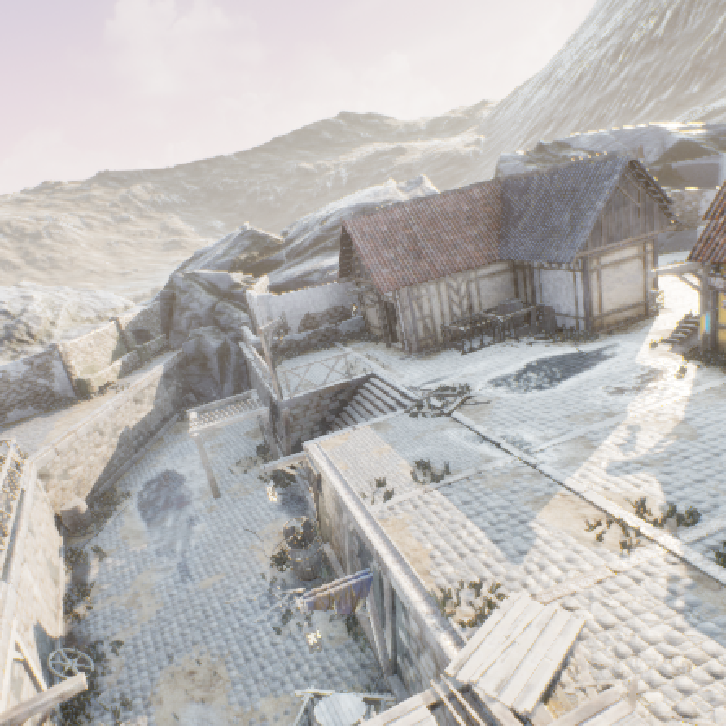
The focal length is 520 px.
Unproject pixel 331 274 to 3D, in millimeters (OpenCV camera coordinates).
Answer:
(-2066, -5416, 32508)

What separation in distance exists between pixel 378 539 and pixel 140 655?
311 inches

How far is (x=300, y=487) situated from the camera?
65.0ft

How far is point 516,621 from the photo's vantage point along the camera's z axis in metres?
8.02

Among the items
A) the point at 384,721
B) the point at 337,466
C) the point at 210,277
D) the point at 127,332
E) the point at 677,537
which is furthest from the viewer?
the point at 210,277

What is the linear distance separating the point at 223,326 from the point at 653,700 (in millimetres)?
30269

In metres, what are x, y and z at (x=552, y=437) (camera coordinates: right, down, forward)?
(4.74, 1.90, 13.51)

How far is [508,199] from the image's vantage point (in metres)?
23.9

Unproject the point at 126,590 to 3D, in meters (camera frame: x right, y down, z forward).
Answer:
(-7.70, 7.37, 15.91)

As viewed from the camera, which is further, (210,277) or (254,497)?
(210,277)

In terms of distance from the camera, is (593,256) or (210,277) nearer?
(593,256)

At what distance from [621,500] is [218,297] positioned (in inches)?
1159

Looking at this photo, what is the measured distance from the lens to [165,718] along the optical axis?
11.1m

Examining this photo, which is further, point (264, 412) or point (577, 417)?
point (264, 412)

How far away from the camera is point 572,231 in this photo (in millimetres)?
19259

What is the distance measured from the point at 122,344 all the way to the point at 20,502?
708 inches

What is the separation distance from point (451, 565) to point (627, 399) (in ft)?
26.1

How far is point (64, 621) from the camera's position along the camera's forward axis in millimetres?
14825

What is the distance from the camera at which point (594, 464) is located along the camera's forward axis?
11948 mm

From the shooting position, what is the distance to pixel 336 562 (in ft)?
48.5

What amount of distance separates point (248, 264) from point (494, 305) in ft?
77.1

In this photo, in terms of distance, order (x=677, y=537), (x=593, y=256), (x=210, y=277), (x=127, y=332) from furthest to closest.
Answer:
1. (x=210, y=277)
2. (x=127, y=332)
3. (x=593, y=256)
4. (x=677, y=537)

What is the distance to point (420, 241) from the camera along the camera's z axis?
2273 cm
